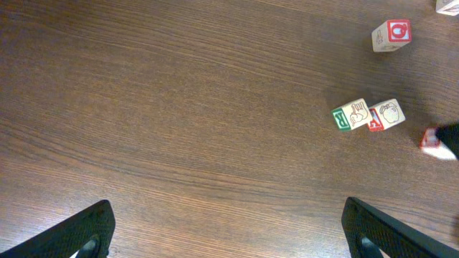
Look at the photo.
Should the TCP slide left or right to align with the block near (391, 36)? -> Right.
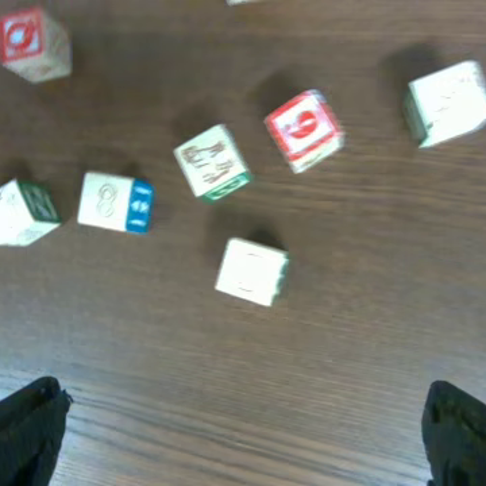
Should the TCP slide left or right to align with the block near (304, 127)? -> Right.
